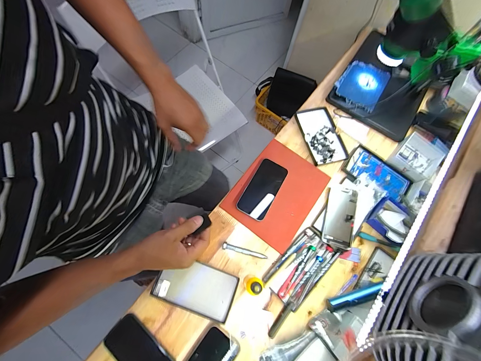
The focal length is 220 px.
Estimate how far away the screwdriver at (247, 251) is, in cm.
51.7
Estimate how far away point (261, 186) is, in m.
0.565
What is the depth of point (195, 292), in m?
0.486
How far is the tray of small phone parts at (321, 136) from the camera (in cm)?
63.2
